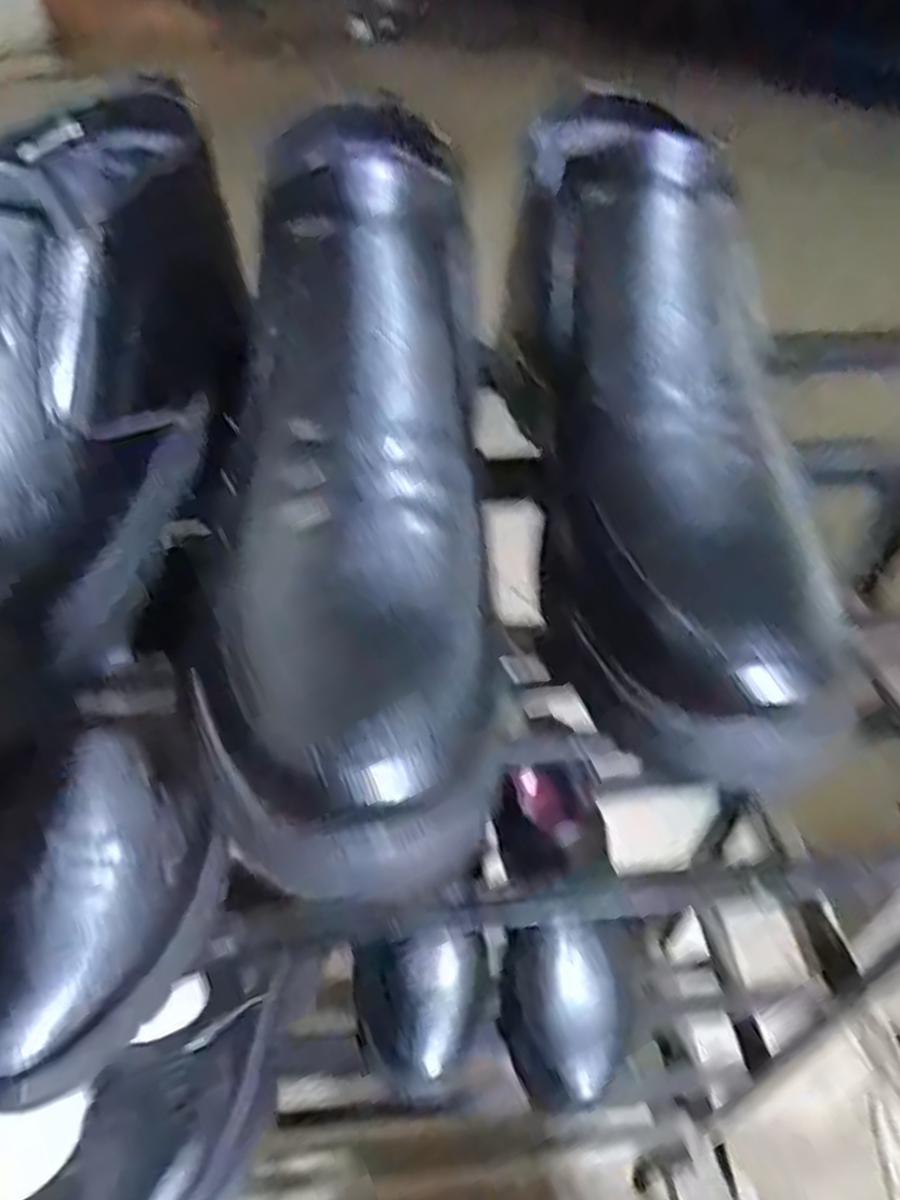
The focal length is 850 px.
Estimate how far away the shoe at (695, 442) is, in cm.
30.1
